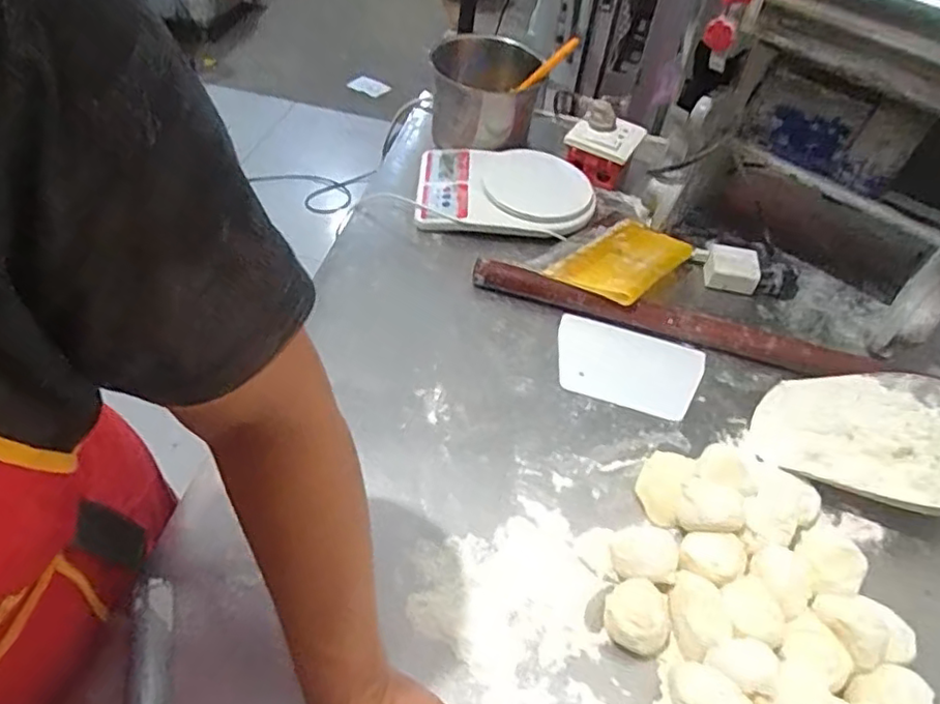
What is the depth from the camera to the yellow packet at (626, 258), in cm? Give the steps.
Edges: (542, 273), (692, 248)
True size across the line of sight ≈ 17.2 cm
Size in pixels = sqrt((692 - 542)^2 + (273 - 248)^2) = 152 px
Focal length ≈ 640 px
Depth = focal length * true size / size in pixels = 640 * 17.2 / 152 = 72.4 cm
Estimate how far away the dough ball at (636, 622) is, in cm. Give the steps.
Edges: (639, 578), (639, 656)
True size across the line of sight ≈ 5.9 cm
Size in pixels = 656 - 578 = 78 px
Depth = focal length * true size / size in pixels = 640 * 5.9 / 78 = 48.4 cm
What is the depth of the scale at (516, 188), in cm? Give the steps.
Edges: (416, 186), (596, 198)
True size across the line of sight ≈ 22.7 cm
Size in pixels = sqrt((596 - 416)^2 + (198 - 186)^2) = 180 px
Depth = focal length * true size / size in pixels = 640 * 22.7 / 180 = 80.7 cm
